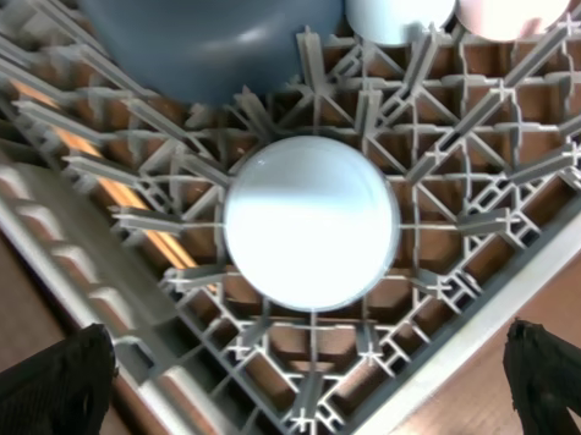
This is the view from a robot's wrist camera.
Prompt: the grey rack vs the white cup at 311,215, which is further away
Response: the grey rack

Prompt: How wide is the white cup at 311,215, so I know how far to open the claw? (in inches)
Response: 4.1 in

